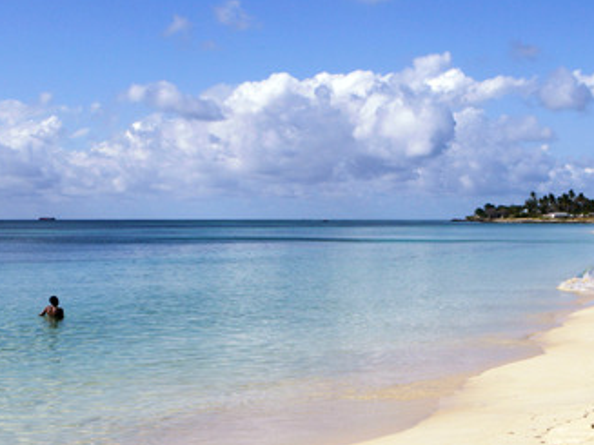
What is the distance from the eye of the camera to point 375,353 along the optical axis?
18.3 metres

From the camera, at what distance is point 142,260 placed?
226ft

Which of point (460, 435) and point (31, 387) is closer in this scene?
point (460, 435)

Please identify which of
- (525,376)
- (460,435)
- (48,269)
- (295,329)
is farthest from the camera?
(48,269)

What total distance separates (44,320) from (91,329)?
3198mm

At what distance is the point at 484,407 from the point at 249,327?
12.3 m

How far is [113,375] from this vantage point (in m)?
16.3

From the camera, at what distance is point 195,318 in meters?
26.0

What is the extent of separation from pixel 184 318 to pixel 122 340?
4.70 metres

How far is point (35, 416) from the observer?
1255 centimetres

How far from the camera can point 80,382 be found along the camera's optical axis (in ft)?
50.8

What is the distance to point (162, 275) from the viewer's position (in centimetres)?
4935

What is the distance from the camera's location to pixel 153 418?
12244mm

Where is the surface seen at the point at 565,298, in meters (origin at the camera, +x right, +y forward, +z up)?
(9.28, 29.52, -2.65)

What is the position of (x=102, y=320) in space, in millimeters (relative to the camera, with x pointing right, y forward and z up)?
(-5893, 26261, -3002)

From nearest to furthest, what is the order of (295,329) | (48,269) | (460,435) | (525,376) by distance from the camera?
(460,435) → (525,376) → (295,329) → (48,269)

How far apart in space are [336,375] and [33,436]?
238 inches

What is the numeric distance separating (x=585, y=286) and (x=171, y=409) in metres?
25.5

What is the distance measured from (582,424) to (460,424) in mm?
1626

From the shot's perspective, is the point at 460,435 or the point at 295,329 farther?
the point at 295,329

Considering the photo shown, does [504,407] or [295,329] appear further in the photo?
[295,329]

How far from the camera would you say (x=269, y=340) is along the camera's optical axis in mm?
20631

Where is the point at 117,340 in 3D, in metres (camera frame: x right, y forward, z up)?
(-4.47, 21.48, -2.96)
